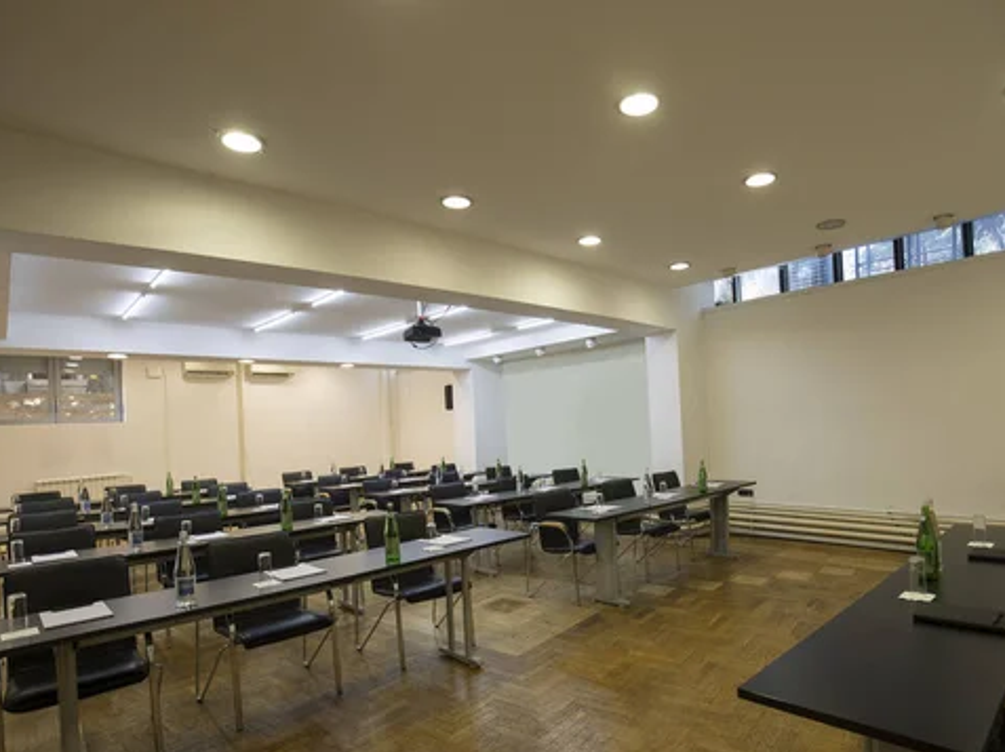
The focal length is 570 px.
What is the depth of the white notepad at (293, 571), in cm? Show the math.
Opposite edges: (267, 574), (325, 571)
True span: about 31.5 cm
Span in pixels = sqrt((325 - 267)^2 + (574 - 571)^2) = 58 px
Depth = focal length * true span / span in pixels = 570 * 31.5 / 58 = 309.6 cm
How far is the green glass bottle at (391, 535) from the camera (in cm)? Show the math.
Opposite edges: (390, 511), (393, 565)
True span: about 31.0 cm
Span in pixels = sqrt((393 - 390)^2 + (565 - 511)^2) = 54 px
Depth = focal length * true span / span in pixels = 570 * 31.0 / 54 = 327.2 cm
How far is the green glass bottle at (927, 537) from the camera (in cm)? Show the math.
Opposite edges: (927, 501), (929, 584)
True span: about 35.7 cm
Span in pixels = sqrt((929 - 927)^2 + (584 - 501)^2) = 83 px
Depth = focal length * true span / span in pixels = 570 * 35.7 / 83 = 245.2 cm
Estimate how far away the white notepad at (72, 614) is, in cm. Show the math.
Opposite edges: (40, 622), (110, 608)
True span: about 31.1 cm
Span in pixels = sqrt((110 - 40)^2 + (622 - 608)^2) = 71 px
Depth = focal length * true span / span in pixels = 570 * 31.1 / 71 = 249.7 cm
